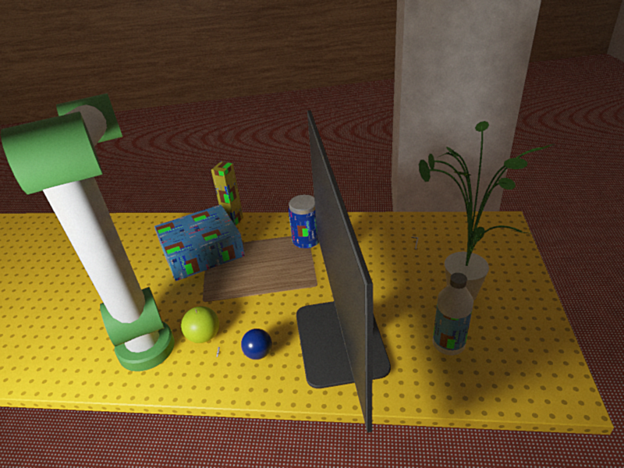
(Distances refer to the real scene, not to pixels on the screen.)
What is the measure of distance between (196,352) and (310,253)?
386 millimetres

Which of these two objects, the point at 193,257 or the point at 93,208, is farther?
the point at 193,257

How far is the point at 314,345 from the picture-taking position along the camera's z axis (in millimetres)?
1009

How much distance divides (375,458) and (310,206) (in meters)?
0.973

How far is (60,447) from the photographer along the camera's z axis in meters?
1.772

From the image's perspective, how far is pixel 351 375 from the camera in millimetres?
945

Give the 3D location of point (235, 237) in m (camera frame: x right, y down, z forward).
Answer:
(-0.194, 0.009, 1.224)

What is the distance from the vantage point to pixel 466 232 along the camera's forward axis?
128.8cm

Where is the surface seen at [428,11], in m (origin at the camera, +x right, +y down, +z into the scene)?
(0.457, -0.873, 1.899)

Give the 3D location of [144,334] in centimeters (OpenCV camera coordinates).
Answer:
(-33.4, 20.0, 96.8)

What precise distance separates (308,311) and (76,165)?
1.963ft

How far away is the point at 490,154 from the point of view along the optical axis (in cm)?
224.9

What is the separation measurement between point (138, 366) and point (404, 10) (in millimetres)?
1640

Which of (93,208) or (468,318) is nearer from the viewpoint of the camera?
(93,208)

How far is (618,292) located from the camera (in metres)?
2.176

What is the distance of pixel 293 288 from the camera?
3.812ft

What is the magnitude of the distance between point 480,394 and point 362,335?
0.378m

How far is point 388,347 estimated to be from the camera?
1.005 m

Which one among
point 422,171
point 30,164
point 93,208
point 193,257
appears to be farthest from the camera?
point 193,257

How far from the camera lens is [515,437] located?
1677 millimetres

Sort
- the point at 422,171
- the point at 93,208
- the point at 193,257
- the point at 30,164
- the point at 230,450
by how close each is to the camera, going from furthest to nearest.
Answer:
1. the point at 230,450
2. the point at 193,257
3. the point at 422,171
4. the point at 93,208
5. the point at 30,164

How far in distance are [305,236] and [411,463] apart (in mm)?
928
